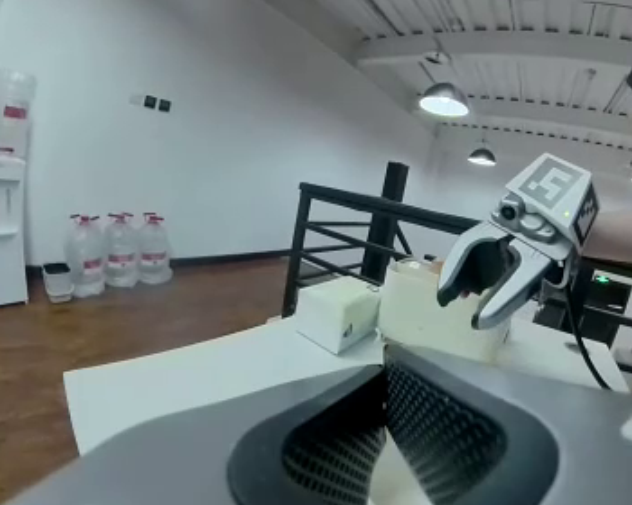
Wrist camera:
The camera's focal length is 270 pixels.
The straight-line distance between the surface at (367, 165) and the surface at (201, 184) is 2.12 m.
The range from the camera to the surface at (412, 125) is 3.83 m.
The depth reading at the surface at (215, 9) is 1.74 m.
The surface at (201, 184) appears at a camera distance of 2.26 m.
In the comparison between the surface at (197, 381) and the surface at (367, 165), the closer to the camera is the surface at (197, 381).
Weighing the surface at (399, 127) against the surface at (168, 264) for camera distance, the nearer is the surface at (168, 264).
